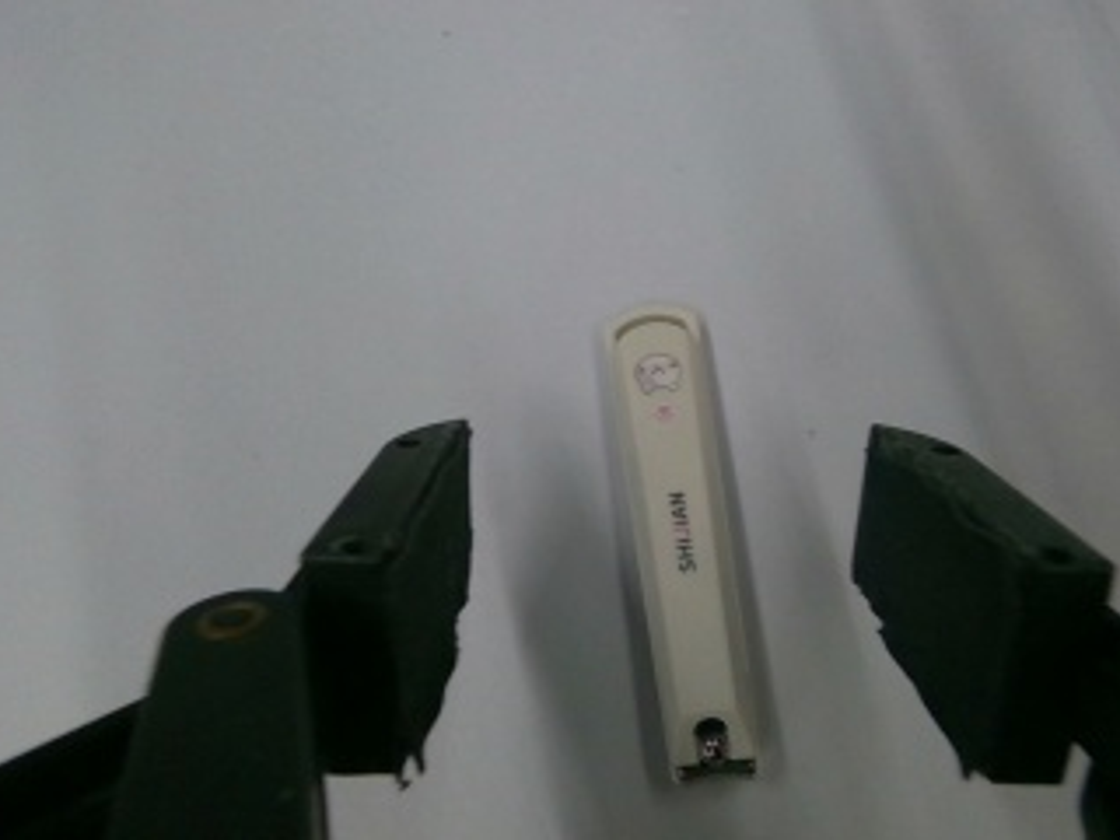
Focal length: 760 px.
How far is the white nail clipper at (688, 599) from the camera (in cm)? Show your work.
Actual span: about 7.2 cm
Edges: (653, 305), (710, 774)
Span in the image = sqrt((710 - 653)^2 + (774 - 305)^2) = 472 px
Distance = focal length * actual span / span in the image = 760 * 7.2 / 472 = 11.6 cm
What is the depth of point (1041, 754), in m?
0.069
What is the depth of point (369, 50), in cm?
14.1
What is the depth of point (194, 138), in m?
0.140
